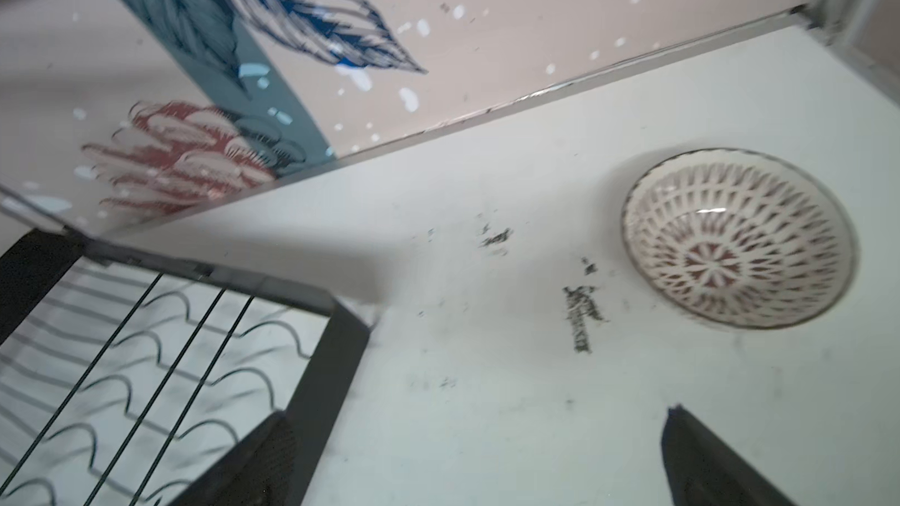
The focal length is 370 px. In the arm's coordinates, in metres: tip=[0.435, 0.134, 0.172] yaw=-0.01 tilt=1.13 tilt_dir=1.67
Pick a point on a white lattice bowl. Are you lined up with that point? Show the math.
White lattice bowl: at (737, 238)
Where the gripper would land, going straight down: (539, 478)
Gap right in the picture ≈ 0.150 m
Gap up in the picture ≈ 0.122 m
Picture right, in the arm's axes = (cos(yaw), sin(yaw)) = (cos(-0.01), sin(-0.01)) = (1.000, -0.010)
Picture up, in the arm's axes = (-sin(yaw), cos(yaw)) = (0.010, 1.000)
Move = gap right · picture right + gap up · picture up = 0.150 · (1.000, -0.010) + 0.122 · (0.010, 1.000) = (0.151, 0.120) m
New position = tip + move = (0.435, 0.134) + (0.151, 0.120) = (0.586, 0.254) m
Length of the move = √(0.151² + 0.120²) = 0.193 m
Lined up (within 0.02 m)? 0.193 ≥ 0.02, so no
